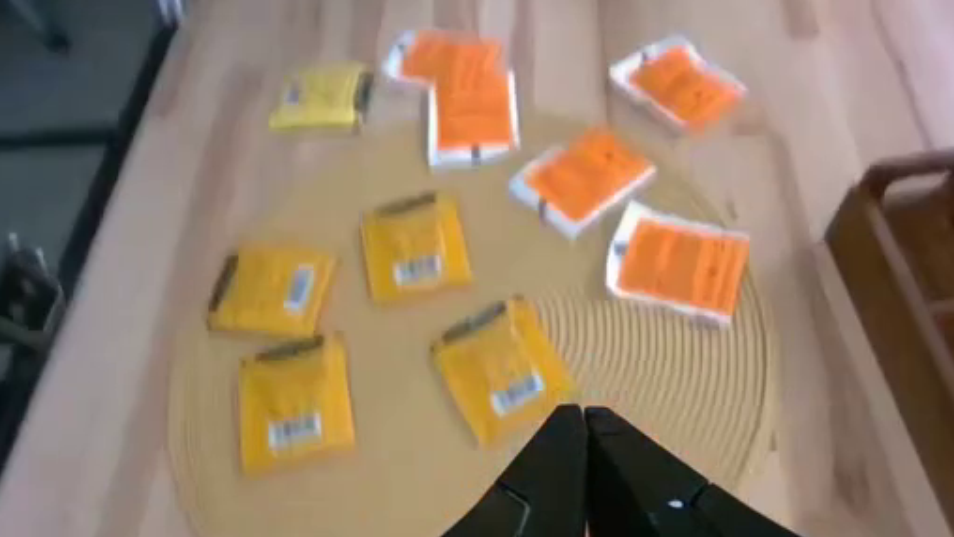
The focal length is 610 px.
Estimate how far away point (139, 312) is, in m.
0.403
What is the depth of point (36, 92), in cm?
184.1
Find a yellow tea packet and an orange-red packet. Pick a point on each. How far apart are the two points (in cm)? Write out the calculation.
Yellow tea packet: pixel (415, 252), depth ≈ 39.8 cm
Orange-red packet: pixel (678, 260), depth ≈ 37.4 cm
Difference across the image ≈ 16.6 cm
Depth difference = 39.8 − 37.4 = 2.4 cm
Distance = √(difference across the image² + depth difference²) = √(16.6² + 2.4²) = 16.8 cm
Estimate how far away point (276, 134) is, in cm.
46.6
